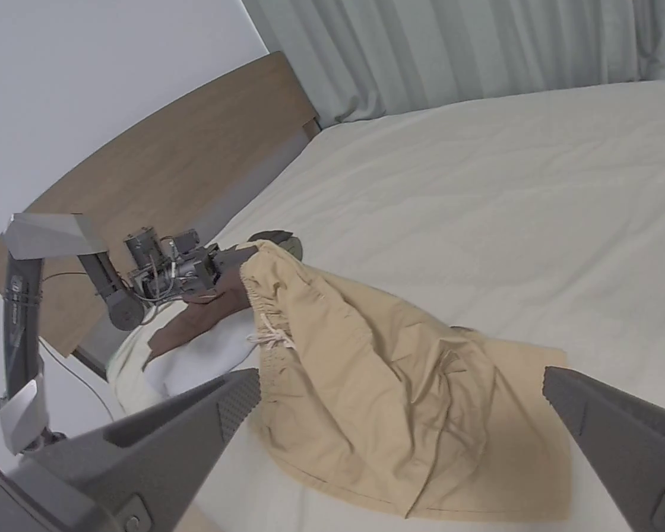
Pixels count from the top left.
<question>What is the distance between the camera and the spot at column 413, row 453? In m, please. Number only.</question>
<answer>0.345</answer>
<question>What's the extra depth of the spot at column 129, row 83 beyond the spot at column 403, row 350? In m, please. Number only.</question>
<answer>0.536</answer>
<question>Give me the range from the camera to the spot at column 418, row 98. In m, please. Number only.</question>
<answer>1.211</answer>
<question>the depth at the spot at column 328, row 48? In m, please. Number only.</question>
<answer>1.199</answer>
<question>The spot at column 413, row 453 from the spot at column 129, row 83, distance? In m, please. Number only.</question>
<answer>1.381</answer>
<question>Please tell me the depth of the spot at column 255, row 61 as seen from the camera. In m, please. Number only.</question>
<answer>1.252</answer>
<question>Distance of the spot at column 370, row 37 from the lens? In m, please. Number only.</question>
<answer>1.089</answer>
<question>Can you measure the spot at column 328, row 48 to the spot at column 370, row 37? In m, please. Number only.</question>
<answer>0.211</answer>
